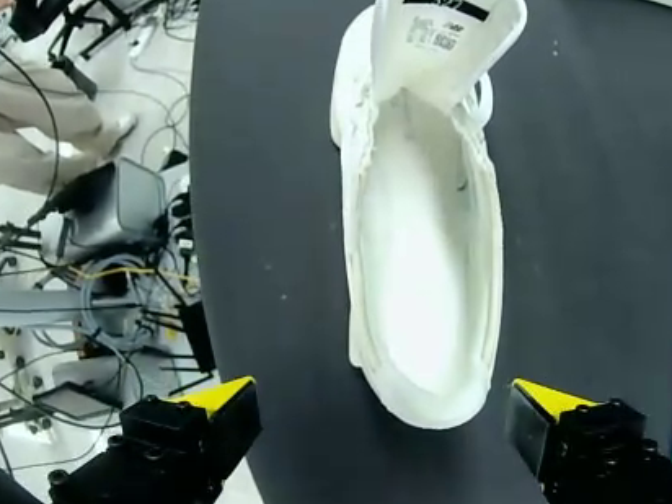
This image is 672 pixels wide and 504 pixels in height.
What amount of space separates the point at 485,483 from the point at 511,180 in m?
0.248

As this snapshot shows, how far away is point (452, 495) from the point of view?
0.219 metres

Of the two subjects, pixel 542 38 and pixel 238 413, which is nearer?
pixel 238 413

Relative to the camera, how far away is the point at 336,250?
0.830 feet

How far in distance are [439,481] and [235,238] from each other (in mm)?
254

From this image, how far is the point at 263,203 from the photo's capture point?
26.7 cm

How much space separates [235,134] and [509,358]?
0.286 m

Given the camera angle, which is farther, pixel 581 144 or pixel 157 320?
pixel 157 320

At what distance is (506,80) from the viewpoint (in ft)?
0.800

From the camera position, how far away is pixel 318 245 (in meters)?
0.256

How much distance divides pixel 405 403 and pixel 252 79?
0.289m

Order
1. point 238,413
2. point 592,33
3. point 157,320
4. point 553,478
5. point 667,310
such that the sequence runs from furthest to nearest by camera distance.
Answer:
point 157,320 > point 592,33 > point 667,310 > point 238,413 > point 553,478

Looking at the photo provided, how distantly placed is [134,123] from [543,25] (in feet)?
4.754

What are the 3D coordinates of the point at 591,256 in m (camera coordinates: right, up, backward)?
(0.200, -0.002, -0.219)

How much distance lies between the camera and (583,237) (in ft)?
0.726

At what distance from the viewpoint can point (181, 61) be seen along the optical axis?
1220 millimetres

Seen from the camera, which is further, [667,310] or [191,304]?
[191,304]

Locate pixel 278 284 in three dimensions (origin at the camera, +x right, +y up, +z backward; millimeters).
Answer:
(-44, -24, -258)

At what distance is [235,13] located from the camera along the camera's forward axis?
0.300 metres

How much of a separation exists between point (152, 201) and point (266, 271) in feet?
2.925

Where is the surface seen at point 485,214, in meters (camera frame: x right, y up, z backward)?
(0.066, 0.017, -0.143)

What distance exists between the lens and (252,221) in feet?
0.876

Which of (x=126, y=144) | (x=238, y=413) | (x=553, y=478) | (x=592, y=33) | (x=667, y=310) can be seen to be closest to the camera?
(x=553, y=478)
